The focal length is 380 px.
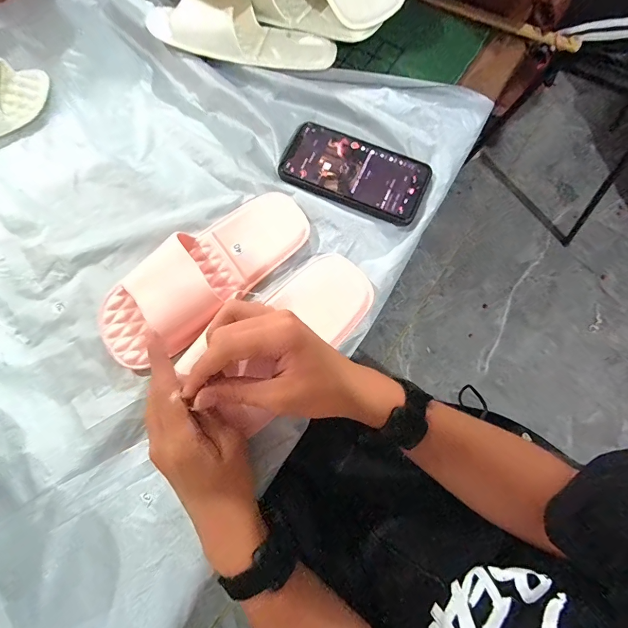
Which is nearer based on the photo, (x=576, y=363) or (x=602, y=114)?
(x=576, y=363)

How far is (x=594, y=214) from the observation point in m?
1.165

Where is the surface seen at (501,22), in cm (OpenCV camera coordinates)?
(24.1, -37.6, 48.4)

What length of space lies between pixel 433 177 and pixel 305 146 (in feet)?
0.486

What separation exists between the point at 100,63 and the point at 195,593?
619mm

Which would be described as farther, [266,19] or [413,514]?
[266,19]

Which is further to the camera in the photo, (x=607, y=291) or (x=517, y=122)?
(x=517, y=122)

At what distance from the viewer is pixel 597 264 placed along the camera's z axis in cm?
111.8

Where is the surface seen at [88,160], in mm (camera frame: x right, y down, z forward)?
(-267, -181, 444)

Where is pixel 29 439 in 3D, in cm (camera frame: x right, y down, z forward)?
(-26.8, 11.8, 35.4)

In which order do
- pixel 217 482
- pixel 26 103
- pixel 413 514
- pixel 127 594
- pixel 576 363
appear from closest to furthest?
pixel 217 482 → pixel 127 594 → pixel 413 514 → pixel 26 103 → pixel 576 363

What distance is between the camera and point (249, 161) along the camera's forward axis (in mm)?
426

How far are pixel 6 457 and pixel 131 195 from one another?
0.949 ft

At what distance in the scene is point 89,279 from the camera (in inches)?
15.83

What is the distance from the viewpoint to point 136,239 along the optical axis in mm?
413

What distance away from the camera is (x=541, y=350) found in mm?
1039

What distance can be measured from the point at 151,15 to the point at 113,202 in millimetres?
243

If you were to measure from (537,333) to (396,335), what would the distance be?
15.46 inches

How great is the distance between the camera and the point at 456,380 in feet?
3.336

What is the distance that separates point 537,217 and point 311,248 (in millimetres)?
1041

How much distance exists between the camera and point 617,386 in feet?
3.280

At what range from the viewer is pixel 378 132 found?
43.3 cm

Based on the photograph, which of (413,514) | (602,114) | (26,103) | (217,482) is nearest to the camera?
(217,482)
